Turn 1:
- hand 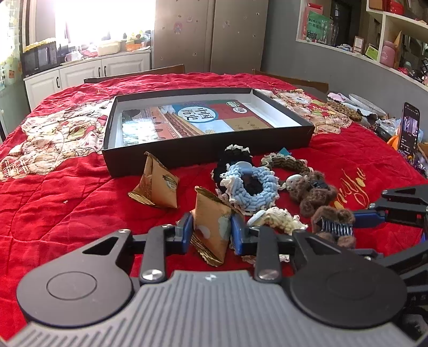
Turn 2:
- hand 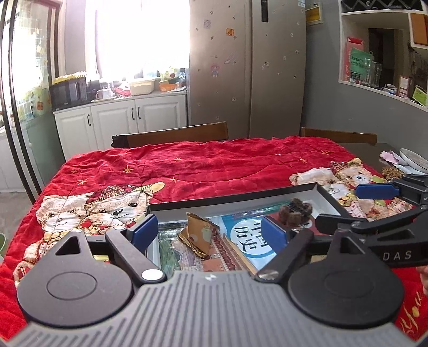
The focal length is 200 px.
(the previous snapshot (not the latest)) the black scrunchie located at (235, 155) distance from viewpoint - 0.230 m
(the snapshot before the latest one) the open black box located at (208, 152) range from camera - 0.254 m
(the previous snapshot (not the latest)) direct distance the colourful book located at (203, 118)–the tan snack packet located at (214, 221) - 0.260 m
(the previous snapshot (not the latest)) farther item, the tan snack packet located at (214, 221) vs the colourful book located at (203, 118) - The colourful book
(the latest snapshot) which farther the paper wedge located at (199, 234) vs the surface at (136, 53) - The surface at (136, 53)
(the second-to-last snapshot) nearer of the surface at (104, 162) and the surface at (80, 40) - The surface at (104, 162)
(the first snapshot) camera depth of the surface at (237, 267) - 0.146 m
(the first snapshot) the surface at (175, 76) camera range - 0.641 m
